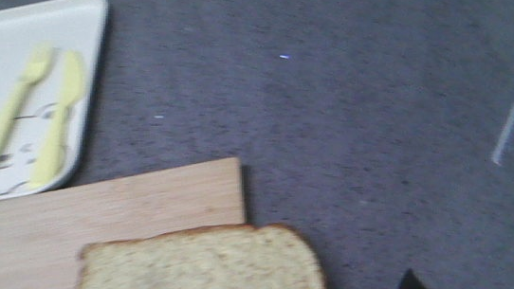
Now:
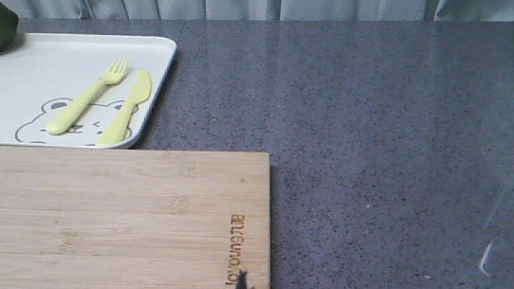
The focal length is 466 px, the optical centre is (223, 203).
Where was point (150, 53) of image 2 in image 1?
[77, 20]
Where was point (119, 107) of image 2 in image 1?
[50, 115]
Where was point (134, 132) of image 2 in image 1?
[72, 152]
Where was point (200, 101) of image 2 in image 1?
[145, 82]
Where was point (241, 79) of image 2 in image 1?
[188, 34]
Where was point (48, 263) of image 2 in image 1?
out of view
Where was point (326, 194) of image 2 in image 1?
[311, 195]
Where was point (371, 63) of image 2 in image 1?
out of view
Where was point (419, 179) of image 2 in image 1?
[421, 147]
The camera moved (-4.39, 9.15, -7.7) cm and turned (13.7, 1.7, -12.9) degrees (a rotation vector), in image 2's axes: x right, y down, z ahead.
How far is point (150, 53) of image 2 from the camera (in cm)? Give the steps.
In image 1: (77, 20)
Lens distortion: small
Without the rotation = (77, 20) rotated by (-13.7, -1.7, 12.9) degrees = (102, 111)
Shift in y = 111 - 53 = 58 px
Pixels from centre = 111 - 203 = -92 px
Depth = (focal length × move down - pixels from centre × move ahead) / shift = (466 × 9.15 - (-92) × (-7.7)) / 58 = (4263.9 - 708.4) / 58 = 3555.5 / 58 = 61.3 cm
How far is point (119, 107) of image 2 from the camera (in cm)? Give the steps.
In image 1: (50, 115)
Lens distortion: small
Without the rotation = (50, 115) rotated by (-13.7, -1.7, 12.9) degrees = (50, 189)
Shift in y = 189 - 107 = 82 px
Pixels from centre = 189 - 203 = -14 px
Depth = (focal length × move down - pixels from centre × move ahead) / shift = (466 × 9.15 - (-14) × (-7.7)) / 82 = (4263.9 - 107.8) / 82 = 4156.1 / 82 = 50.7 cm
